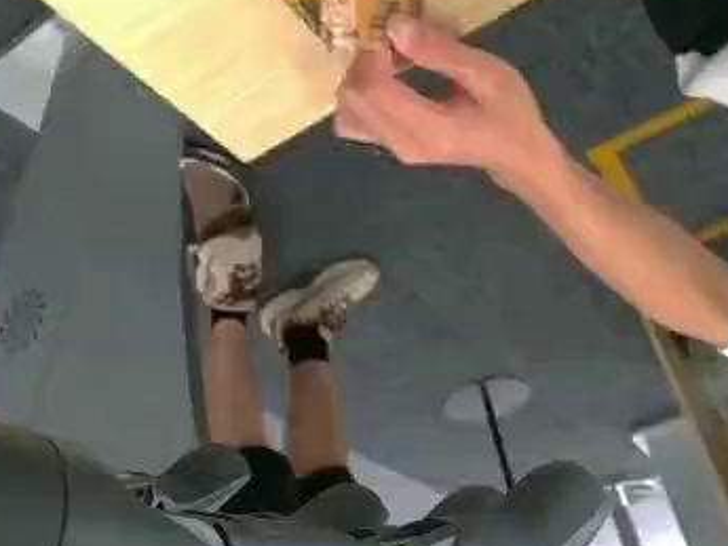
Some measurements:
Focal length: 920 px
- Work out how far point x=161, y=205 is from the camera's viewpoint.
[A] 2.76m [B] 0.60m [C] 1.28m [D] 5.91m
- [C]
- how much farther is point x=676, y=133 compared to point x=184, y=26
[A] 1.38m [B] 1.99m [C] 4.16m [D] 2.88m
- [A]
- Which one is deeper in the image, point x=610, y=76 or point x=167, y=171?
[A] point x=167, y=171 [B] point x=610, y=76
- [B]
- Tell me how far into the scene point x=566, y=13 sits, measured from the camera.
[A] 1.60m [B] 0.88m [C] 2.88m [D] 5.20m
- [A]
